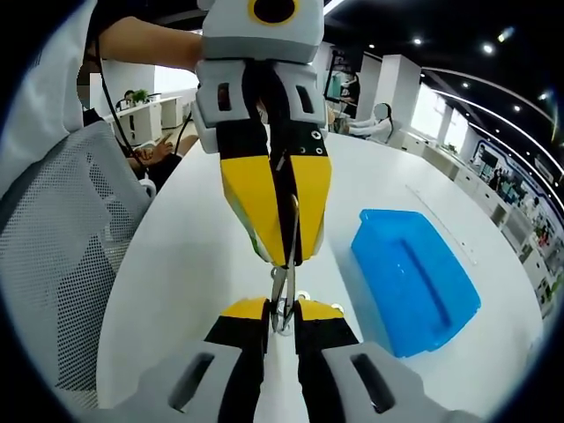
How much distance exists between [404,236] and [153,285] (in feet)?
1.070

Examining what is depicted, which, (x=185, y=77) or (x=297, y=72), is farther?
(x=185, y=77)

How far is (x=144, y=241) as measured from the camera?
6.99 inches

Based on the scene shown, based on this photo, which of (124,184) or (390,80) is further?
(390,80)

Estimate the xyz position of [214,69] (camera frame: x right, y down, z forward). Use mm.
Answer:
(-43, -91, 83)

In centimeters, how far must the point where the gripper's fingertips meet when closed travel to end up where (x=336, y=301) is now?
6.4

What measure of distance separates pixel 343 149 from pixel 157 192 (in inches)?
26.57

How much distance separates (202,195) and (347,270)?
9.01 inches

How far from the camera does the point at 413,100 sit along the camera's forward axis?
2.907 meters

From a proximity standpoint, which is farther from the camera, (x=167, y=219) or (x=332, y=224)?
(x=332, y=224)

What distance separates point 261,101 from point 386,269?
179 mm

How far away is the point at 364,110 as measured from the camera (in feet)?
12.405

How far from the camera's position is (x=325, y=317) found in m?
0.082

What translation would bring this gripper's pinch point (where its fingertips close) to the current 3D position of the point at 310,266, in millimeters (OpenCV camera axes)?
(25, -7, 68)

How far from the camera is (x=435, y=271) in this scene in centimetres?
17.9

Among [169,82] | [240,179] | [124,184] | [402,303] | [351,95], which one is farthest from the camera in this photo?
[169,82]

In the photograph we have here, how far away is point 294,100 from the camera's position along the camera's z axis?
0.299 feet

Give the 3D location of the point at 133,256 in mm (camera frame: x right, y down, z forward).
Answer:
(-171, 47, 158)

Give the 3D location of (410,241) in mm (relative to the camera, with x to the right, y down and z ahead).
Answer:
(191, 40, 233)

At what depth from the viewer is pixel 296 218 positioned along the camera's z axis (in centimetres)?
7.7

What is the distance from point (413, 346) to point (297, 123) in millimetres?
188

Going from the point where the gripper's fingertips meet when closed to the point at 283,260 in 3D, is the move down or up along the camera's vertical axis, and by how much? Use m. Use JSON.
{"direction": "up", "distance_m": 0.044}

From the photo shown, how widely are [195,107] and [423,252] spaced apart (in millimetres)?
297

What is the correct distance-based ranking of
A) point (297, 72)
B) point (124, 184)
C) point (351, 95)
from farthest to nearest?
point (351, 95), point (124, 184), point (297, 72)

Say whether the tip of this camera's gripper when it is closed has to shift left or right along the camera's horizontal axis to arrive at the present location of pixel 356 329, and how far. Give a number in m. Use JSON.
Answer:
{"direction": "right", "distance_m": 0.064}

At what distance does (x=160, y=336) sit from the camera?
0.106m

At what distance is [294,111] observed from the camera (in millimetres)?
89
